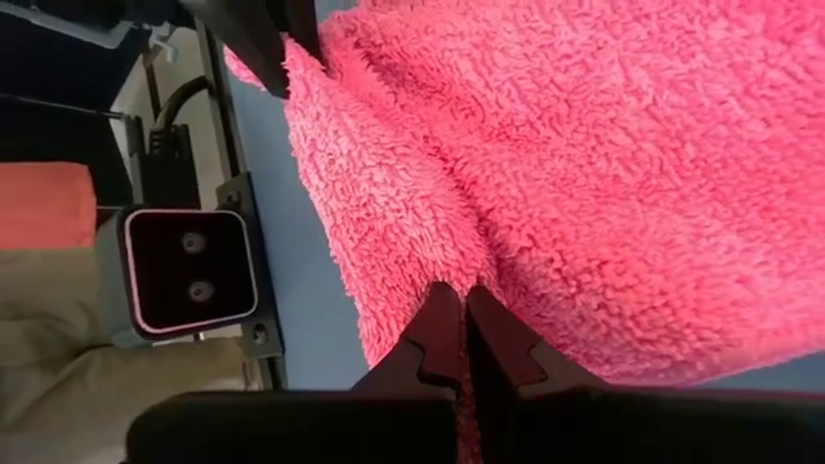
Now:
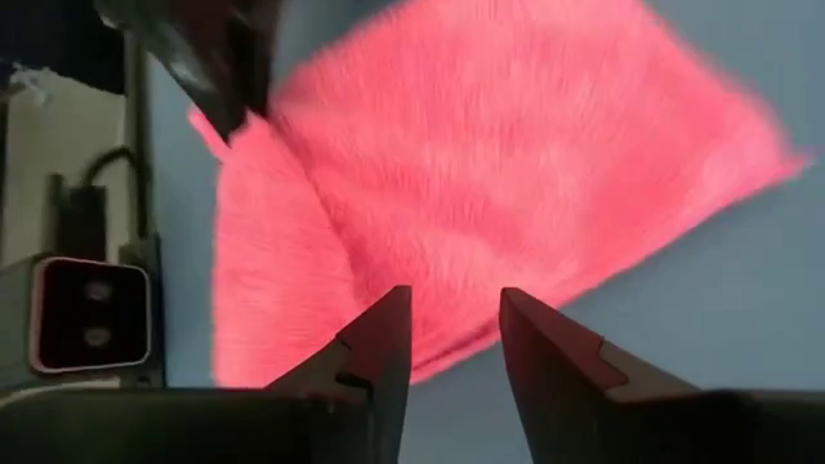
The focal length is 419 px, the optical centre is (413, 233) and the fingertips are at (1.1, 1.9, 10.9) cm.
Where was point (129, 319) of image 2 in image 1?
[230, 268]
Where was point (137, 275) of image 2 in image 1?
[232, 220]
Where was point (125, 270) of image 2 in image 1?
[219, 216]
